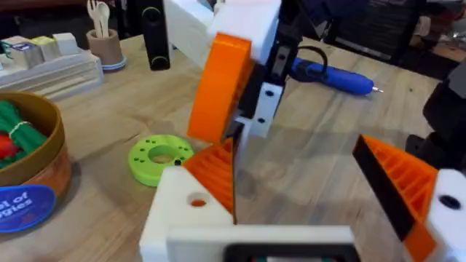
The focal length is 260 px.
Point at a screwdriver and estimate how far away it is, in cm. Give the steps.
Position in the image: (350, 82)
Edge pixels: (335, 87), (339, 69)
Apparent size = √((339 - 335)² + (87 - 69)²) = 18 px
True size ≈ 4.3 cm
Depth = focal length · true size / apparent size = 260 · 4.3 / 18 = 62.1 cm
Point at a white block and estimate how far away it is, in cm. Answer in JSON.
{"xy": [65, 39], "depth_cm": 46.9}
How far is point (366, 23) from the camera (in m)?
1.536
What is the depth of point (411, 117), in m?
0.578
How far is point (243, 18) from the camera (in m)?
0.138
